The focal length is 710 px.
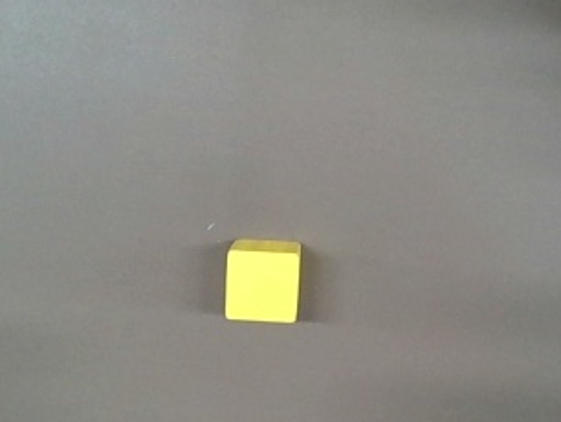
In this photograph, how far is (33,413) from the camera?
562 mm

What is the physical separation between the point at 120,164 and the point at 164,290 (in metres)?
0.100

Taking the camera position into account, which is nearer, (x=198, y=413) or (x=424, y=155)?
(x=424, y=155)

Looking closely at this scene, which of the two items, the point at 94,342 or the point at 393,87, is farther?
the point at 94,342

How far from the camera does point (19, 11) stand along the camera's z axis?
20.53 inches

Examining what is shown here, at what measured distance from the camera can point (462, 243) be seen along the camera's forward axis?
0.524m

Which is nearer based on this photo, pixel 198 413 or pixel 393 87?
pixel 393 87

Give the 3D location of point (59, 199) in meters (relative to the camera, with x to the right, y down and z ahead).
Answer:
(-0.165, -0.008, 0.538)

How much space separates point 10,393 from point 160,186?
20.9cm

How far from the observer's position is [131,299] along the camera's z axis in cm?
54.5

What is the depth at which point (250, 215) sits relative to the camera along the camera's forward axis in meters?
0.531

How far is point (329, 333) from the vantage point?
0.539 m

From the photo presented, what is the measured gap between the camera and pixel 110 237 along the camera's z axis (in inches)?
21.24

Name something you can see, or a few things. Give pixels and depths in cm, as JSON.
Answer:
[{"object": "block", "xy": [261, 281], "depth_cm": 48.5}]

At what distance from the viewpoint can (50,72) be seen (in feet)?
1.725

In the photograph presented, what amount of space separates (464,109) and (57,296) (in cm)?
33.6

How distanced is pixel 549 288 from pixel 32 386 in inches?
16.09

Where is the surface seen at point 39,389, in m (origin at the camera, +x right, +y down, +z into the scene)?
(-0.192, 0.143, 0.559)
